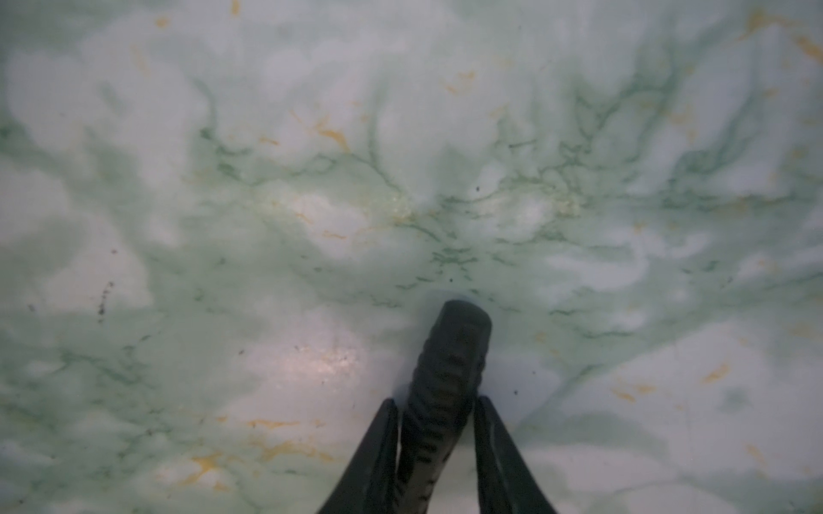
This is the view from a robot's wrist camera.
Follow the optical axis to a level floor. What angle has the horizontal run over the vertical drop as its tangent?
13 deg.
